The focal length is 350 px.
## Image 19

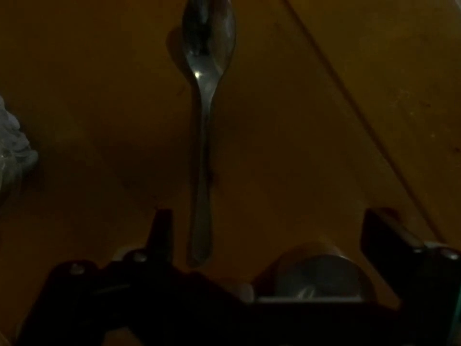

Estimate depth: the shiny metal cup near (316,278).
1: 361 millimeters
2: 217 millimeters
2
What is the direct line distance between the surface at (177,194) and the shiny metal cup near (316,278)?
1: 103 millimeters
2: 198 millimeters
1
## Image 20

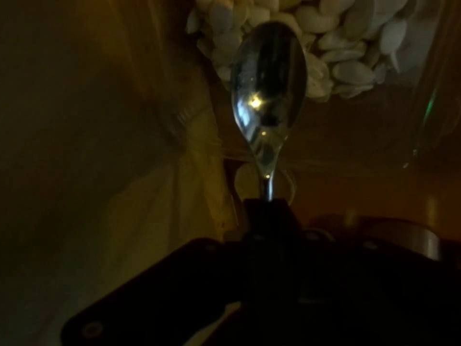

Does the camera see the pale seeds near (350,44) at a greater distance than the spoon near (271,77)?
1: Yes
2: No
1
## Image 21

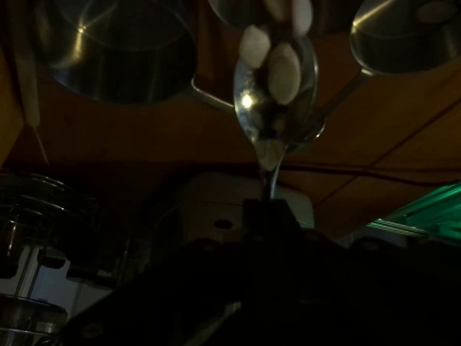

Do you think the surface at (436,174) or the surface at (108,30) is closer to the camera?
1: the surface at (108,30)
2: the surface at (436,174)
1
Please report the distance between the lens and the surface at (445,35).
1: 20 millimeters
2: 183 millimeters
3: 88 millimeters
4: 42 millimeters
2
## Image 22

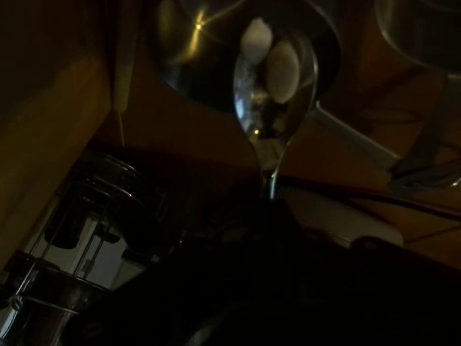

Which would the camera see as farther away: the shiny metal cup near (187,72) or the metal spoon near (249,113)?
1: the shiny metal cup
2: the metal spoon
1
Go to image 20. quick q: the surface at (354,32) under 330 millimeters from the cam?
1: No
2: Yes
2
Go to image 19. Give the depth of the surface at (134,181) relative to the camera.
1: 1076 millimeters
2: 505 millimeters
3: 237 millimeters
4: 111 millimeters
3
